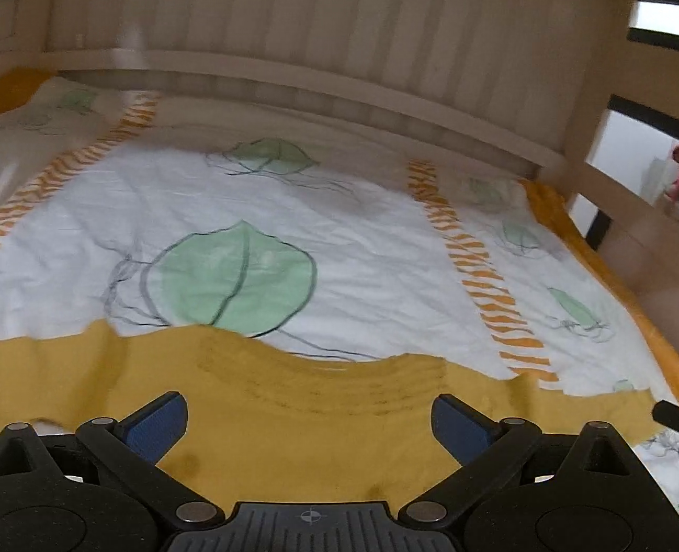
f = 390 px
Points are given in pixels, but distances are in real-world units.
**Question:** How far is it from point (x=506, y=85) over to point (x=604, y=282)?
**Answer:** 69.1cm

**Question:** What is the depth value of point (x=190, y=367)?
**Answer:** 33.6cm

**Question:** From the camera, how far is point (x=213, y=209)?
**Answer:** 62.0cm

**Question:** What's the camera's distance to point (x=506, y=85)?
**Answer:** 104.6cm

